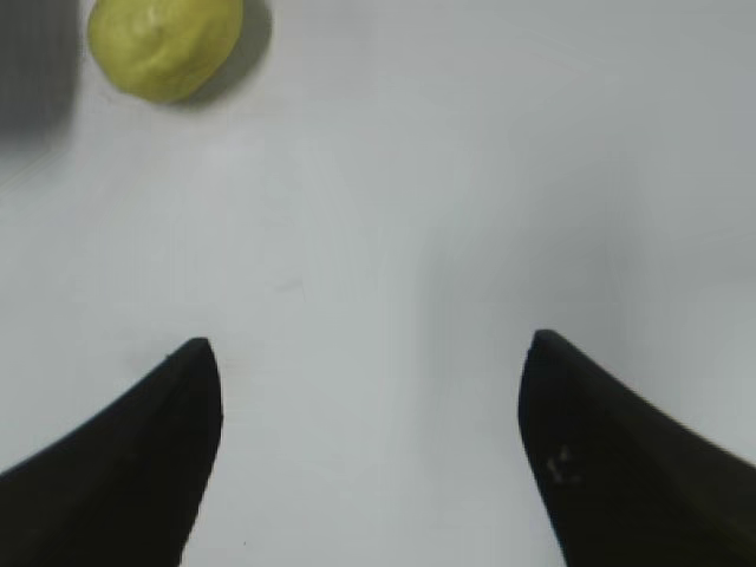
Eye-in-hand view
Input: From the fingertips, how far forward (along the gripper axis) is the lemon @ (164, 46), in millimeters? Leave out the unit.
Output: 189
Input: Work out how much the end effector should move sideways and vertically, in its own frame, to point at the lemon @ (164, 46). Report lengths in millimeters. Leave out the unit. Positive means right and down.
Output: -93, -52
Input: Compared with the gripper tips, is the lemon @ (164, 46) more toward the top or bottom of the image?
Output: top
